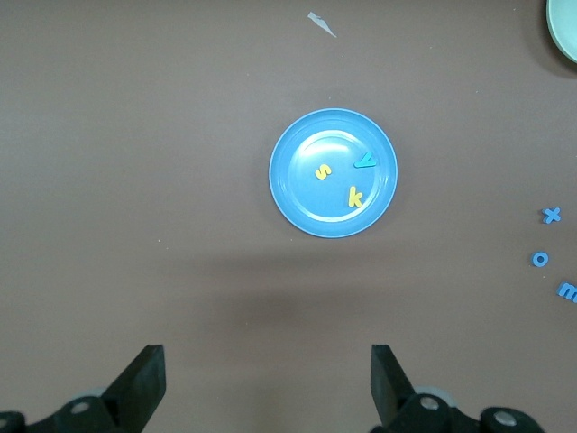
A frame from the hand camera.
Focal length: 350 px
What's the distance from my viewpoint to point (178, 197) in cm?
About 56.4 centimeters
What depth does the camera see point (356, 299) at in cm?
About 58.4 centimeters
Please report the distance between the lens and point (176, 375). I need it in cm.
About 60.1 centimeters
